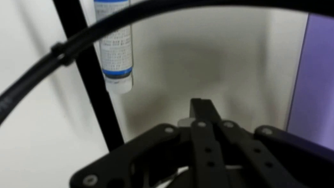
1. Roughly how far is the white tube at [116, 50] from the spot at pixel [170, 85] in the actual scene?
6.9 centimeters
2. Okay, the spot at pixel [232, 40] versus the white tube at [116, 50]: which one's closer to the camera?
the white tube at [116, 50]
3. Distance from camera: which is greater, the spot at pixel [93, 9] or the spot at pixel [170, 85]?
the spot at pixel [170, 85]
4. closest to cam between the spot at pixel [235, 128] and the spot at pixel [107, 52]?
the spot at pixel [235, 128]
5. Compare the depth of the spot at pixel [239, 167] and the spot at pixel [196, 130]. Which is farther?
the spot at pixel [196, 130]
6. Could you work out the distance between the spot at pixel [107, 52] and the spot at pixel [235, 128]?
10.7 centimeters
